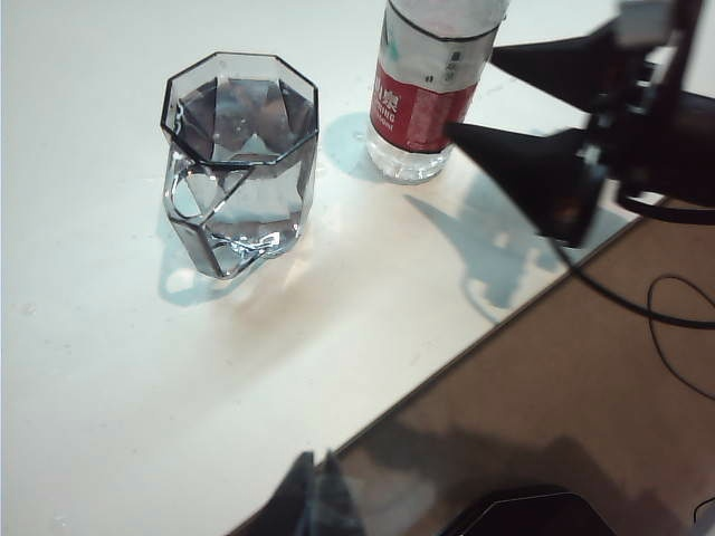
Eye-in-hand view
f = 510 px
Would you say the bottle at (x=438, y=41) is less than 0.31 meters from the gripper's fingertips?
yep
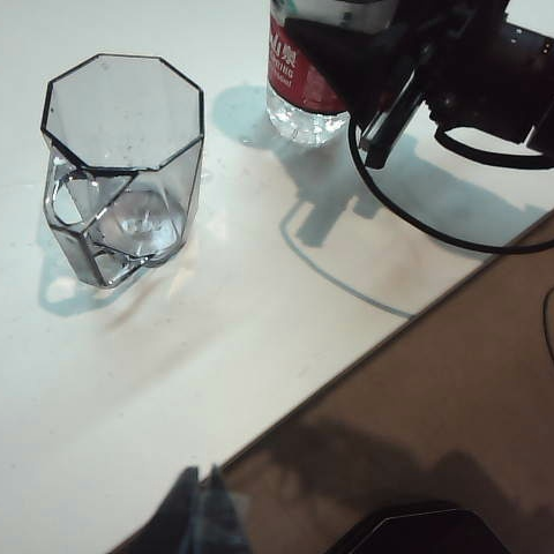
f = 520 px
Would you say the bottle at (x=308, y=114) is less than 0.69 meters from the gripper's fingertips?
yep
